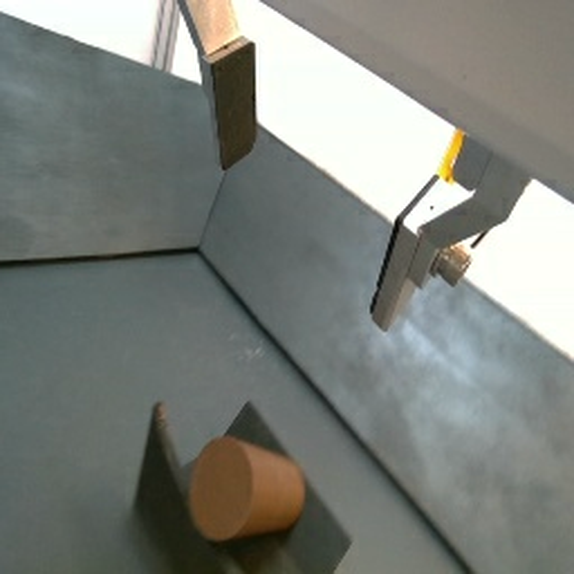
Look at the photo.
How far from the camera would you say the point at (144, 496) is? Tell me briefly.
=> About 240 mm from the camera.
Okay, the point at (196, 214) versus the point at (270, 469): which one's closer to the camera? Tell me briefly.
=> I'd say the point at (270, 469).
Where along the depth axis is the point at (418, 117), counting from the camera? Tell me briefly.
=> It's roughly 541 mm from the lens.
